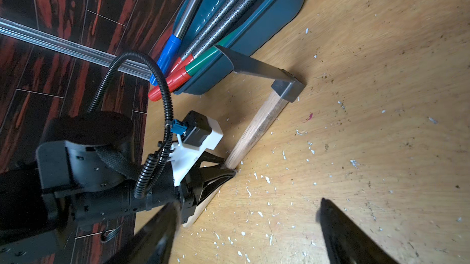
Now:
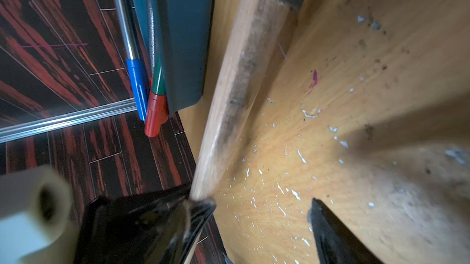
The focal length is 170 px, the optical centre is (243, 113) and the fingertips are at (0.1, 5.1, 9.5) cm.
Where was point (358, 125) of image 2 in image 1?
[322, 144]
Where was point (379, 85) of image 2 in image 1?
[336, 129]
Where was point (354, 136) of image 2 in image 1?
[319, 148]
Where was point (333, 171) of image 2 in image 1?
[301, 165]
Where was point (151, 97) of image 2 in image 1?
[179, 71]
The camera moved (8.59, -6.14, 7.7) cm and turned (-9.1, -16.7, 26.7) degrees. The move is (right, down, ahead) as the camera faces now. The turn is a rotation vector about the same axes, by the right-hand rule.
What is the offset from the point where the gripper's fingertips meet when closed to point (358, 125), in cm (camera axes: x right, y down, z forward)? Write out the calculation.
In image 1: (322, 144)
Lens distortion: small
With the camera's turn undone = (322, 144) rotated by (9.1, 16.7, -26.7) degrees = (393, 61)
Parallax in y = 61 - 125 = -64 px
Pixels from centre = 61 - 113 = -52 px
Depth = (focal length * move down - pixels from centre * move ahead) / parallax = (170 * (-6.14) - (-52) * 7.7) / (-64) = (-1043.8 - (-400.4)) / (-64) = -643.4 / (-64) = 10.1 cm
Right of the camera = (x - centre x) * depth / focal length = (358 - 243) * 10.1 / 170 = 6.8 cm
Down from the camera = (y - centre y) * depth / focal length = (125 - 113) * 10.1 / 170 = 0.7 cm
From the fingertips = (right, down, depth) - fingertips = (6.8, 0.7, 10.1) - (0.1, 5.1, 9.5) = (6.7, -4.4, 0.6) cm
Would closing now pinch that exact spot? no
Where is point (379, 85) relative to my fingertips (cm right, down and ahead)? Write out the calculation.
In image 1: (336, 129)
Lens distortion: small
With the camera's turn undone = (336, 129) rotated by (9.1, 16.7, -26.7) degrees = (406, 34)
Parallax in y = 34 - 85 = -51 px
Pixels from centre = 34 - 113 = -79 px
Depth = (focal length * move down - pixels from centre * move ahead) / parallax = (170 * (-6.14) - (-79) * 7.7) / (-51) = (-1043.8 - (-608.3)) / (-51) = -435.5 / (-51) = 8.5 cm
Right of the camera = (x - centre x) * depth / focal length = (379 - 243) * 8.5 / 170 = 6.8 cm
Down from the camera = (y - centre y) * depth / focal length = (85 - 113) * 8.5 / 170 = -1.4 cm
From the fingertips = (right, down, depth) - fingertips = (6.8, -1.4, 8.5) - (0.1, 5.1, 9.5) = (6.7, -6.5, -1.0) cm
Would closing now pinch that exact spot? no
